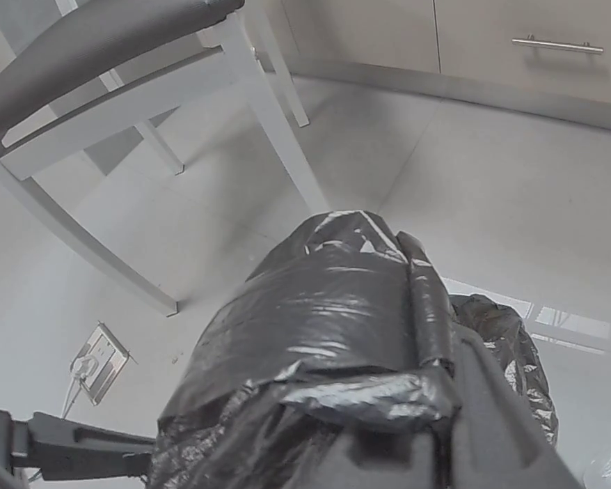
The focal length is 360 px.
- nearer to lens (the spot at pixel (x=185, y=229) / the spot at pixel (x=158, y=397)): the spot at pixel (x=158, y=397)
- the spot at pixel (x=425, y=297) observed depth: 3.0 inches
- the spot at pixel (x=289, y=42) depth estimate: 32.1 inches
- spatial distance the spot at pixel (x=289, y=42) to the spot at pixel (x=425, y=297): 35.2 inches
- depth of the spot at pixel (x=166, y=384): 24.4 inches
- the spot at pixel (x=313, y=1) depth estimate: 26.1 inches
